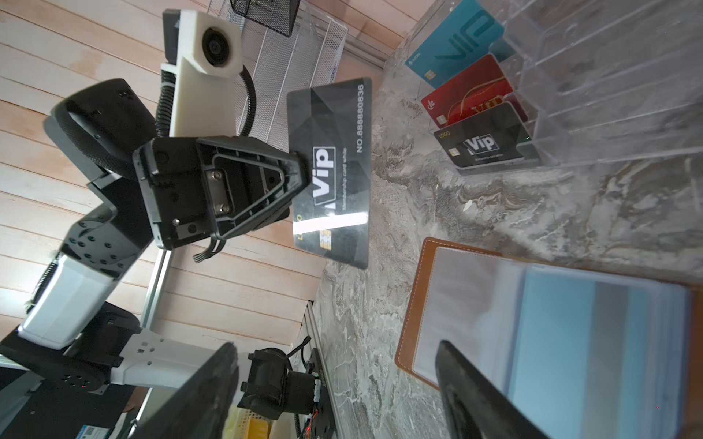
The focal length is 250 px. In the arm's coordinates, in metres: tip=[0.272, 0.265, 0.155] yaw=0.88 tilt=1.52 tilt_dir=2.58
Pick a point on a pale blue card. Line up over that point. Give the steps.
Pale blue card: pixel (570, 342)
Spot straight below the gripper: (578, 407)
Error right in the image ≈ 0.016 m, ignoring height (the point only appears left of the landing spot because of the viewpoint)
Error up in the image ≈ 0.023 m
Image right, in the arm's axes = (cos(yaw), sin(yaw)) = (cos(0.88), sin(0.88)) = (0.637, 0.771)
Image up, in the arm's axes = (-sin(yaw), cos(yaw)) = (-0.771, 0.637)
Move = error right × image right + error up × image up = 0.016 × (0.637, 0.771) + 0.023 × (-0.771, 0.637) = (-0.008, 0.027) m
Target = tip + move = (0.272, 0.265) + (-0.008, 0.027) = (0.264, 0.292) m
Distance to move = √((-0.008)² + 0.027²) = 0.028 m
Lined up before moving (within 0.02 m)? 0.028 ≥ 0.02, so no
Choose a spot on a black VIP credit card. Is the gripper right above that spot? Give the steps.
Black VIP credit card: pixel (330, 171)
Spot straight below the gripper: (578, 407)
Error right in the image ≈ 0.037 m, ignoring height (the point only appears left of the landing spot because of the viewpoint)
Error up in the image ≈ 0.067 m
Image right, in the arm's axes = (cos(yaw), sin(yaw)) = (cos(0.88), sin(0.88)) = (0.637, 0.771)
Image up, in the arm's axes = (-sin(yaw), cos(yaw)) = (-0.771, 0.637)
Move = error right × image right + error up × image up = 0.037 × (0.637, 0.771) + 0.067 × (-0.771, 0.637) = (-0.028, 0.071) m
Target = tip + move = (0.272, 0.265) + (-0.028, 0.071) = (0.244, 0.336) m
Distance to move = √((-0.028)² + 0.071²) = 0.076 m
Lined up (within 0.02 m)? 0.076 ≥ 0.02, so no
